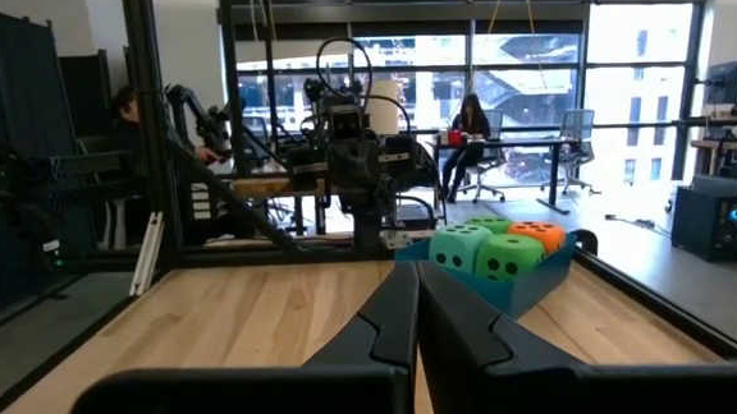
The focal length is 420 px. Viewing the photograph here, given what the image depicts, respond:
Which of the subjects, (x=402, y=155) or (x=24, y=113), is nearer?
(x=402, y=155)

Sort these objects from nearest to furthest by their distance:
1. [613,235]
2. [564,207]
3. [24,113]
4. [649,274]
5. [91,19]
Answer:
[24,113], [649,274], [91,19], [613,235], [564,207]

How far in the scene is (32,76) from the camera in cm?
262.9

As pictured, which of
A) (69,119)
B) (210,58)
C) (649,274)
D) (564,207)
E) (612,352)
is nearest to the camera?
(612,352)

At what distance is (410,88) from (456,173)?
45.58 inches

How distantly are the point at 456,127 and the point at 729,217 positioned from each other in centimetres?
244.6

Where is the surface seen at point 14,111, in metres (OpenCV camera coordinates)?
(-2.034, -0.547, 2.462)

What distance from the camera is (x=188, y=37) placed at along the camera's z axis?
3.964m

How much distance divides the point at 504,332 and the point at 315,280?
637 mm

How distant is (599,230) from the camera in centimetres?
377.2

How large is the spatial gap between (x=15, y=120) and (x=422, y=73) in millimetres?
3634

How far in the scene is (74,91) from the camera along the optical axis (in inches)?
125.39

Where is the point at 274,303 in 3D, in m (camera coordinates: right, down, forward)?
(-0.136, 0.141, 0.609)

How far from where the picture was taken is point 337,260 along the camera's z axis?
0.770 metres

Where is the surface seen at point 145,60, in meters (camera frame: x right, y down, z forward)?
(-0.361, -0.237, 0.688)

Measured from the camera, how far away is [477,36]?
15.267ft

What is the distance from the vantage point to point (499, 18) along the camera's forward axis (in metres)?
4.615

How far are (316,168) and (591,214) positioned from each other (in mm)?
4254

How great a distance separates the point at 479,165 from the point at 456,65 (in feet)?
3.822

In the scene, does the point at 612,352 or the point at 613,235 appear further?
the point at 613,235

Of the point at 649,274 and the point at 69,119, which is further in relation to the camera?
the point at 69,119

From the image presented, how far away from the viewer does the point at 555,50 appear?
465.4cm

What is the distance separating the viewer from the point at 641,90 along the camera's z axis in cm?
464.3
